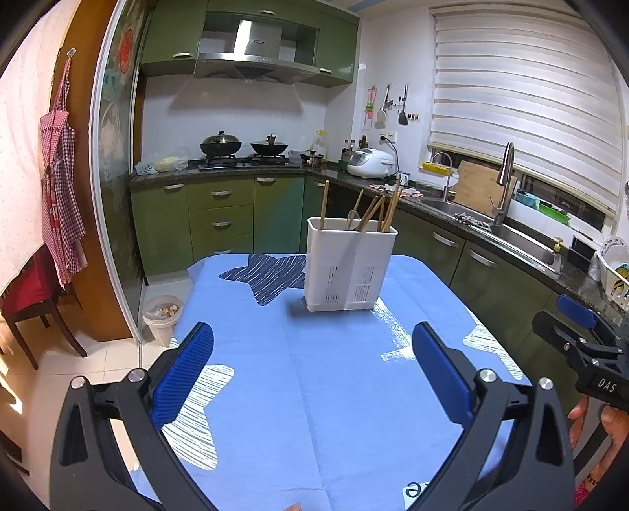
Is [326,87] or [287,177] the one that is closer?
[287,177]

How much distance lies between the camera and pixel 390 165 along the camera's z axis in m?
1.570

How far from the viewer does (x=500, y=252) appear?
66.2 cm

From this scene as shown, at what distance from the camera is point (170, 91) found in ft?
4.532

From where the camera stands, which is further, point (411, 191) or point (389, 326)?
point (411, 191)

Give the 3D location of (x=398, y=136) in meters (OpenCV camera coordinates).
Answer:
(0.657, -0.930, 1.598)

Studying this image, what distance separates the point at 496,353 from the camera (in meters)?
0.335

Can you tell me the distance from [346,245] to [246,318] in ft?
0.679

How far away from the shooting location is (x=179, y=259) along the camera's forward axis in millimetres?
1583

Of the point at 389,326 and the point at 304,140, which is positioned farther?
the point at 304,140

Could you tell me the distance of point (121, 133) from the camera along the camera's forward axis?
977 millimetres

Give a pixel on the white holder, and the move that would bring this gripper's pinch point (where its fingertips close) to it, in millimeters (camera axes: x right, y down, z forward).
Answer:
(351, 269), offset (65, -15, 267)

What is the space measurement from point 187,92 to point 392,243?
2079 mm

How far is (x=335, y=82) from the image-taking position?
179.1cm

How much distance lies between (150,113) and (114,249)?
1285 millimetres

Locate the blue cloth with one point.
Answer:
(315, 413)

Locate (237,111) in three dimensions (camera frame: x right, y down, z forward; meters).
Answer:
(-0.647, -1.274, 1.761)

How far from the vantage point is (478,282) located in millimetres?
759

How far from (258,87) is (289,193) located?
1086mm
